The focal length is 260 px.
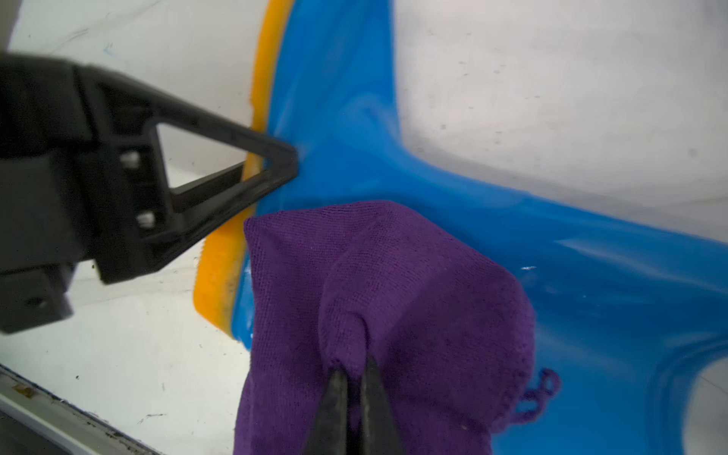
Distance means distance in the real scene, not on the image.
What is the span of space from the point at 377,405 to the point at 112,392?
0.844 feet

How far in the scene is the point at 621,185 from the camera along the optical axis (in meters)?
0.156

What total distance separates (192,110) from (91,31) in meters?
0.303

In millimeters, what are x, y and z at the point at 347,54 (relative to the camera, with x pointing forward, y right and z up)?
(158, -5, 100)

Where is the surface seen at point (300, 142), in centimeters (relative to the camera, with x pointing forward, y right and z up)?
(14.9, -3.3, 4.6)

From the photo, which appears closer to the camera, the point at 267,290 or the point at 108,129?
the point at 108,129

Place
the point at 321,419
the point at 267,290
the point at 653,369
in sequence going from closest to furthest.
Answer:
the point at 321,419 → the point at 267,290 → the point at 653,369

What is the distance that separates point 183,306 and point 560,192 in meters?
0.282

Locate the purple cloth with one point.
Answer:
[393,283]

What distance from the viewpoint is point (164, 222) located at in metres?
0.101

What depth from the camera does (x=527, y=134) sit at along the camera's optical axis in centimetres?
17.0

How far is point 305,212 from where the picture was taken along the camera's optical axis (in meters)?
0.129

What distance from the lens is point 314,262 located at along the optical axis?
0.121m

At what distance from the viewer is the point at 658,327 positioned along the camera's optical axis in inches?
5.58

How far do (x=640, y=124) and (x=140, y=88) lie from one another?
0.260 meters

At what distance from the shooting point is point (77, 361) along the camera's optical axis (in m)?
0.216

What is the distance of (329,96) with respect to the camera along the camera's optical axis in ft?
0.509

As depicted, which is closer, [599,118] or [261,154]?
[261,154]
